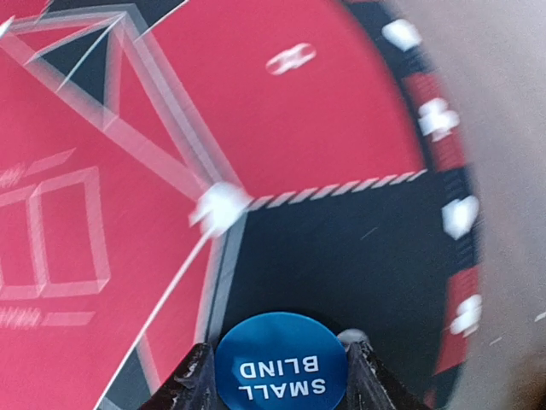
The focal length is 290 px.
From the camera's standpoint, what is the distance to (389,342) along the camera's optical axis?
94 millimetres

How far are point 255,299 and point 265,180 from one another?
0.041 meters

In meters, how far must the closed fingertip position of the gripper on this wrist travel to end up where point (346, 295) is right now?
0.032

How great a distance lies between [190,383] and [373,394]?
1.91 inches

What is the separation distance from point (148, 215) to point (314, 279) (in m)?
0.063

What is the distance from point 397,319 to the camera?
95 millimetres

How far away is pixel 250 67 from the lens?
0.103m

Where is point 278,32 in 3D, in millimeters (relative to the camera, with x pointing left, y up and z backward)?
(0, 69, -105)

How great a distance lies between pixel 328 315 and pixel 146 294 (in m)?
0.066

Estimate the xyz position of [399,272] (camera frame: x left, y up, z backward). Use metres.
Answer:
(-0.044, -0.025, -0.097)

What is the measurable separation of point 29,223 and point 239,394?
113 millimetres

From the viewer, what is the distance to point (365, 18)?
4.17 inches

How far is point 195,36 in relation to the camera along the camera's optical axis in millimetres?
104

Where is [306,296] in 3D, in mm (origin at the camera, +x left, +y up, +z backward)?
(-10, -32, -96)

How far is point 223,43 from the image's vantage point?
10.4 centimetres

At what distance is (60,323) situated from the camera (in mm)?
93

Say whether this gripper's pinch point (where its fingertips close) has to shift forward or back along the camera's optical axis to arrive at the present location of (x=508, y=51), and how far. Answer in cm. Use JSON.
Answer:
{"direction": "forward", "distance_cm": 1.8}

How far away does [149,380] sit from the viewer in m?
0.091

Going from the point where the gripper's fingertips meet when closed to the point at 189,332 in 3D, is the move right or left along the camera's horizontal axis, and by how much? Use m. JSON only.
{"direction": "left", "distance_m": 0.033}

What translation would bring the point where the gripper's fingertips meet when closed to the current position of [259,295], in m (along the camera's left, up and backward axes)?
(0.008, 0.023, -0.003)

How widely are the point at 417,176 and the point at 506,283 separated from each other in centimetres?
6.8

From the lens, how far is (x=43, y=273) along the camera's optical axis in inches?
3.72
